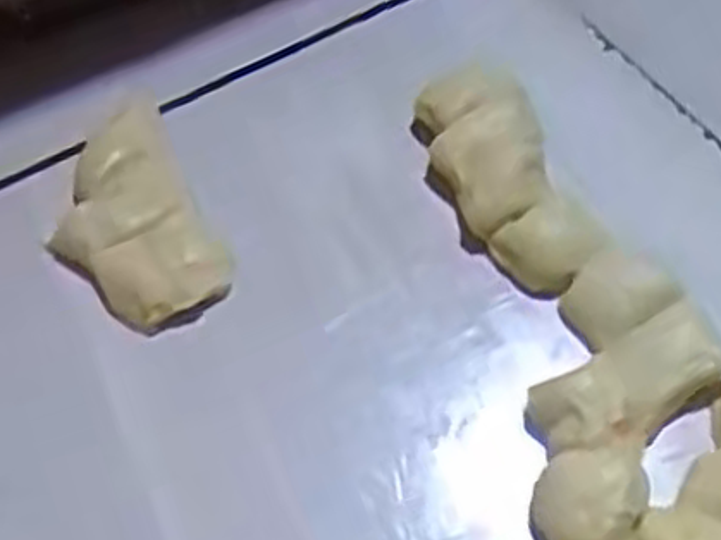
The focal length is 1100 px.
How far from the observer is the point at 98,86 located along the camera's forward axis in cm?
54.0

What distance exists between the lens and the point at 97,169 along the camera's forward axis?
1.625 feet

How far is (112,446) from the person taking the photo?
1.578 feet

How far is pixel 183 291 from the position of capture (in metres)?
0.47

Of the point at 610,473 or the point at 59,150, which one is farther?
the point at 59,150

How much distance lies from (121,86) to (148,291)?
0.13 m

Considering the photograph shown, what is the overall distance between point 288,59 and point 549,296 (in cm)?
18.9

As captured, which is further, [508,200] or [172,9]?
[172,9]

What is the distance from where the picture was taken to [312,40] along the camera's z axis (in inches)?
22.19

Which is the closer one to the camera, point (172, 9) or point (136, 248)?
point (136, 248)

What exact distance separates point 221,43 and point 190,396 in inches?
7.14

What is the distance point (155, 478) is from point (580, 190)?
24.0 centimetres

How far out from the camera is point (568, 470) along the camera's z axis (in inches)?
16.20

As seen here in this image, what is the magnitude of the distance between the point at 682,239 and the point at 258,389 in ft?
0.72

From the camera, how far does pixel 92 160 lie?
1.643 feet

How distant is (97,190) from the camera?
1.601 feet

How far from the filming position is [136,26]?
59.8cm

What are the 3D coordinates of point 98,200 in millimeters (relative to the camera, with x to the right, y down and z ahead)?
(-115, -31, 485)

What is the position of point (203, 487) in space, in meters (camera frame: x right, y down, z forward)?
(-0.067, 0.093, 0.474)

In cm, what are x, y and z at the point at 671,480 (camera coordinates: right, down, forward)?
(11.9, 8.1, 42.3)

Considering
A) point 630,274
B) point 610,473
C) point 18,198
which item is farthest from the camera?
point 18,198

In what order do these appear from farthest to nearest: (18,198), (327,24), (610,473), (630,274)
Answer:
(327,24), (18,198), (630,274), (610,473)
